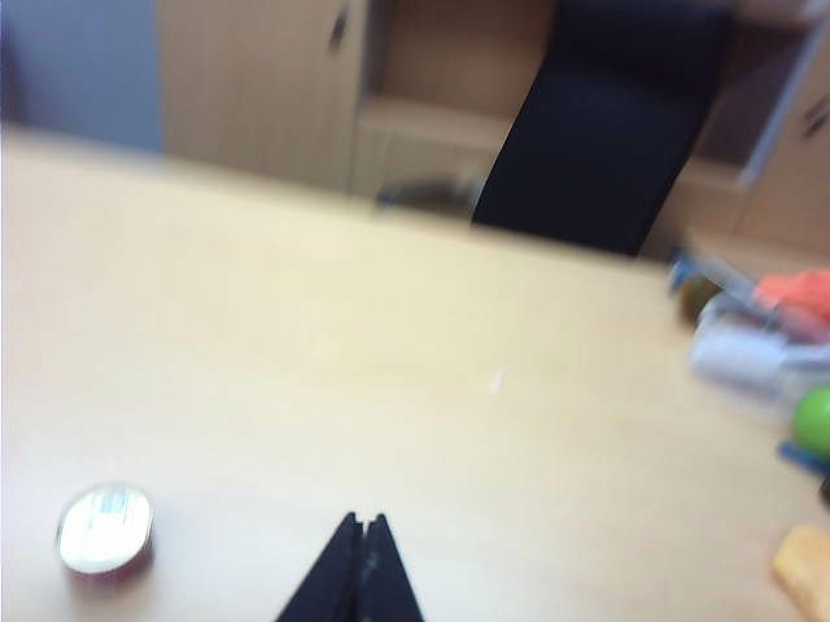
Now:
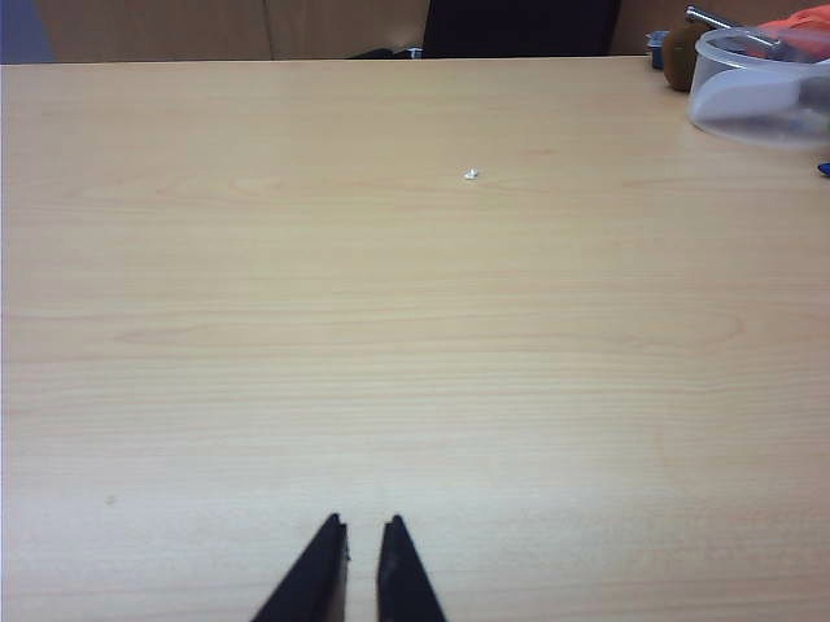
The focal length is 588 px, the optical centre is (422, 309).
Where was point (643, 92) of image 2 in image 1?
[656, 321]
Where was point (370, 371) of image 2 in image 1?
hidden
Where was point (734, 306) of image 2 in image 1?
[673, 580]
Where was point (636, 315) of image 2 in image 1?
[596, 573]
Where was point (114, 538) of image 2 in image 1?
out of view
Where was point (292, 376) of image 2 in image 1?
hidden
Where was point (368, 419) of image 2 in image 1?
out of view
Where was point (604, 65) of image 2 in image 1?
[630, 280]
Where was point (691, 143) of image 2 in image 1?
[683, 391]
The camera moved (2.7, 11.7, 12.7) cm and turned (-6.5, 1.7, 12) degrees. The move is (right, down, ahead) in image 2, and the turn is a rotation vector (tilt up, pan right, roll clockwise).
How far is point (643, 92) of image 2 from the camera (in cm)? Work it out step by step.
Match in image 1: (656, 321)
Lens distortion: small
Corrected for the turn = (656, 321) rotated by (6.5, -1.7, -12) degrees = (629, 208)
Parallax in y = 208 - 92 = 116 px
Pixels from centre = 208 - 309 = -101 px
Depth = (focal length · move down - pixels from centre · move ahead) / parallax = (588 · 11.7 - (-101) · 12.7) / 116 = (6879.6 - (-1282.7)) / 116 = 8162.3 / 116 = 70.4 cm
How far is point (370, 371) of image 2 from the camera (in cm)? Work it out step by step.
Match in image 1: hidden, so can't triangulate
Depth by eye ≈ 31.1 cm
